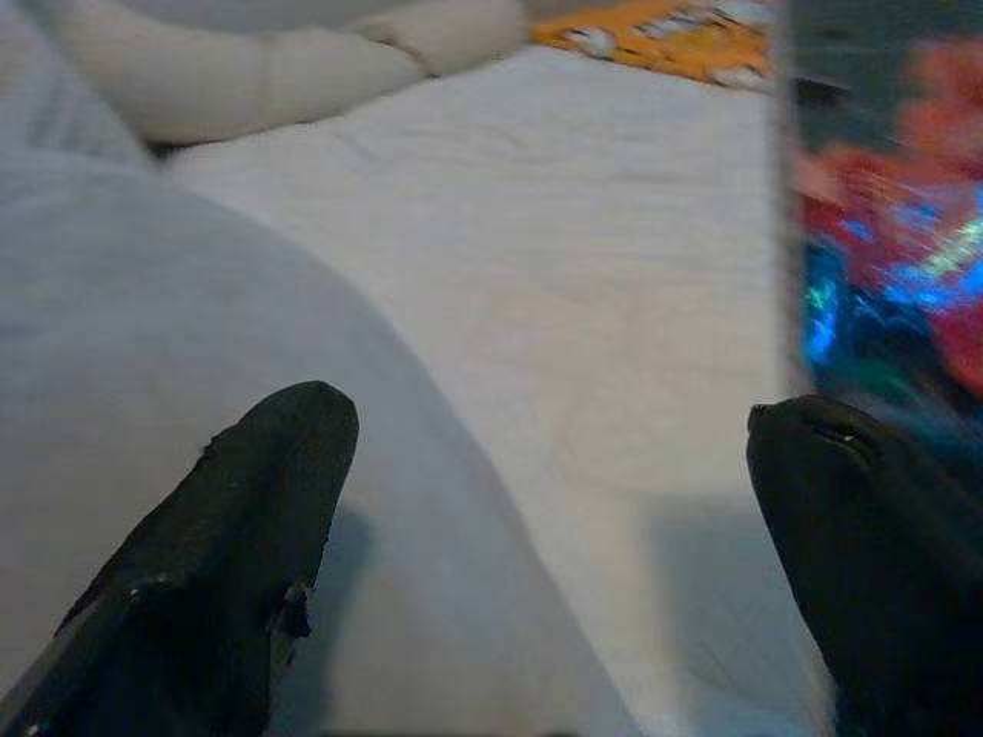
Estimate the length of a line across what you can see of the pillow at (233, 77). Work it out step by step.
Actual size ≈ 15.7 cm
Edges: (225, 138), (239, 33)
Size in the image = √((239 − 225)² + (138 − 33)²) = 106 px
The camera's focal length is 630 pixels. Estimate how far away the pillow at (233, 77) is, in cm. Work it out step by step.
Distance = focal length × actual size / size in the image = 630 × 15.7 / 106 = 93.3 cm
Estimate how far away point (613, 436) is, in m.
0.378
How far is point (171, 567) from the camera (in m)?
0.061
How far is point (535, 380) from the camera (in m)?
0.426
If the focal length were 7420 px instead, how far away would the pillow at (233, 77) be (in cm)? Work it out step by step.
Distance = focal length × actual size / size in the image = 7420 × 15.7 / 106 = 1099.0 cm
